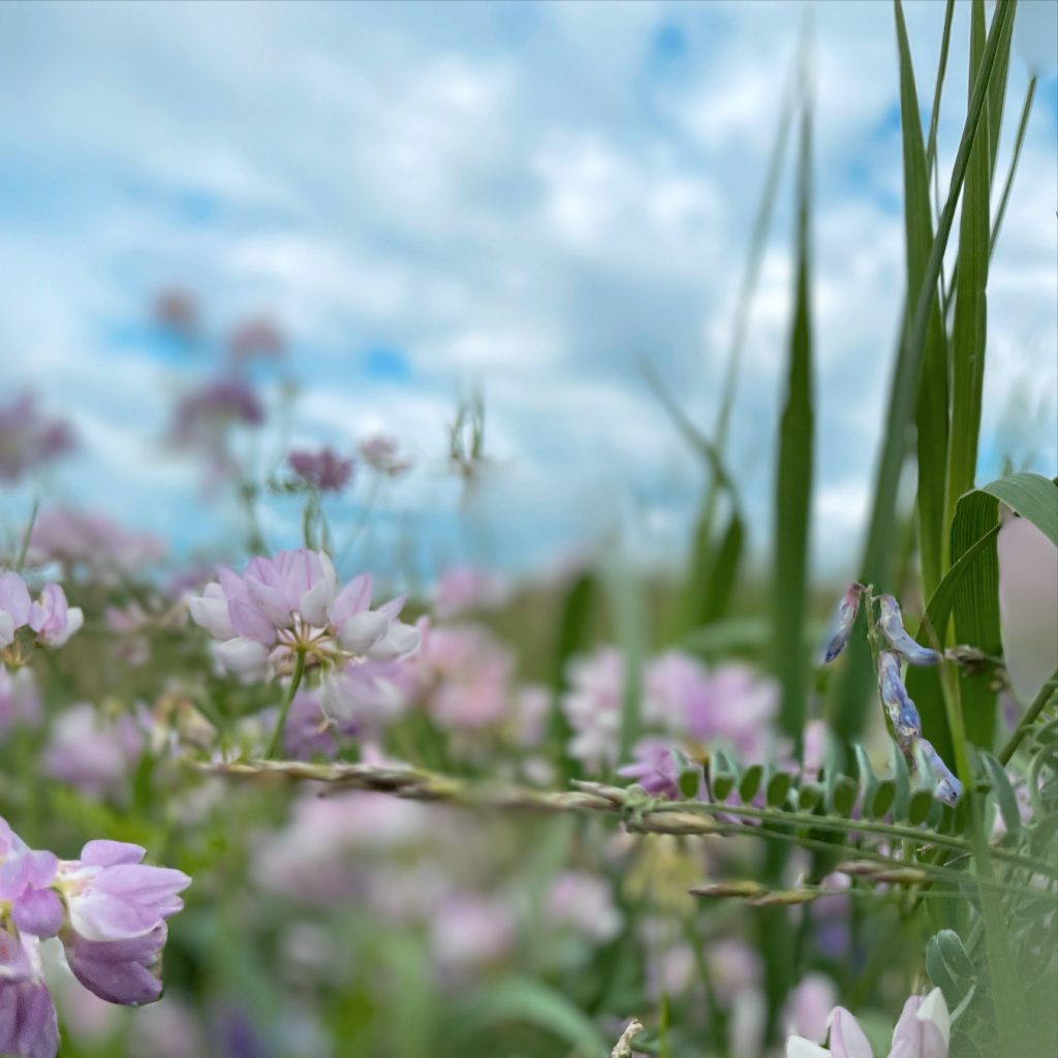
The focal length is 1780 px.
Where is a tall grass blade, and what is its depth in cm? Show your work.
Pixel: (794, 461)
Edges: (788, 732), (809, 106)
Size in the image = sqrt((809 - 788)**2 + (732 - 106)**2) = 626 px
Physical size ~ 14.4 cm
Distance from the camera = focal length * physical size / size in the image = 1780 * 14.4 / 626 = 40.9 cm
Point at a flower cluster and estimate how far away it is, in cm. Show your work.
Pixel: (299, 616)
Edges: (190, 608), (414, 628)
Size in the image = sqrt((414 - 190)**2 + (628 - 608)**2) = 225 px
Physical size ~ 2.9 cm
Distance from the camera = focal length * physical size / size in the image = 1780 * 2.9 / 225 = 22.9 cm
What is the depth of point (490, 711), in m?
0.467
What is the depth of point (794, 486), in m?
0.390
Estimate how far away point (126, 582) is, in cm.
32.8
